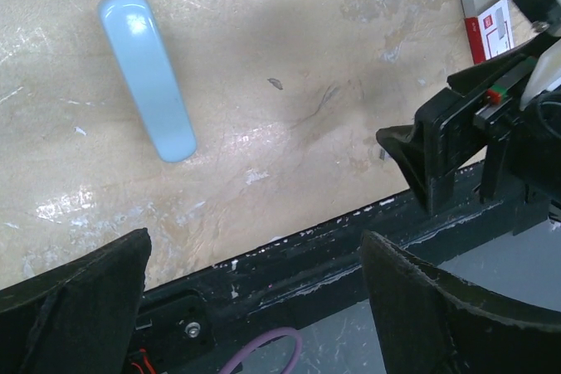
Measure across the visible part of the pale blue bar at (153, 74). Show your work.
Physical size: about 2.7 cm
Edge pixels: (127, 85), (171, 67)
Size in the image = sqrt((171 - 127)^2 + (85 - 67)^2) = 48 px
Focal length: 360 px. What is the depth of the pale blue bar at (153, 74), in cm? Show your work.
Depth = focal length * physical size / size in the image = 360 * 2.7 / 48 = 20.3 cm
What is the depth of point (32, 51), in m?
0.219
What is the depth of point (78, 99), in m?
0.237
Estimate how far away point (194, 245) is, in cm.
30.4
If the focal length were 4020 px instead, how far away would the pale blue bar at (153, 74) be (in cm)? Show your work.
Depth = focal length * physical size / size in the image = 4020 * 2.7 / 48 = 226.1 cm
